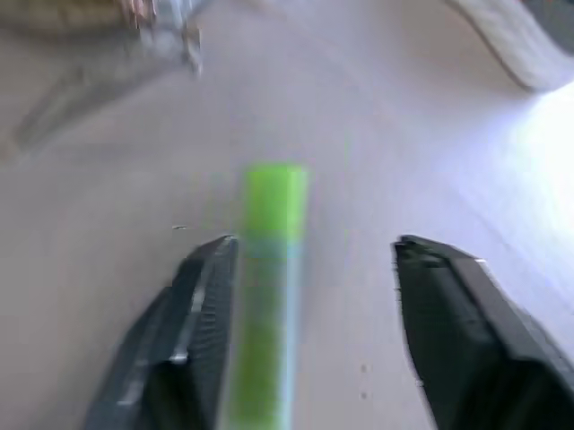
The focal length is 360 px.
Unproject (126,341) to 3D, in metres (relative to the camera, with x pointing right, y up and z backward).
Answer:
(-0.028, -0.023, -0.063)

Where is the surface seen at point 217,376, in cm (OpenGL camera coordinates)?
(-1.4, -3.4, -7.4)

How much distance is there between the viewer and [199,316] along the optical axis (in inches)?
2.61

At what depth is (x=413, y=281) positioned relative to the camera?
3.42 inches

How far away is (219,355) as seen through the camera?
0.249ft

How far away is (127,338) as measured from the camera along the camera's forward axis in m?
0.063

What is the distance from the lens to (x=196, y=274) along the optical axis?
0.245ft

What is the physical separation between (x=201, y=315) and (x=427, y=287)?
0.157ft

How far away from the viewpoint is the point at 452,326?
66 millimetres

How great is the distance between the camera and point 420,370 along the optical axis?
8.1cm

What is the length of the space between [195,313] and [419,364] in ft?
0.172

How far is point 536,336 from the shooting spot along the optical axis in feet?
0.197

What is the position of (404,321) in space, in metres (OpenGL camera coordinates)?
(0.032, -0.028, -0.094)

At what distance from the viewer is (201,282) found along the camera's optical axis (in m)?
0.073
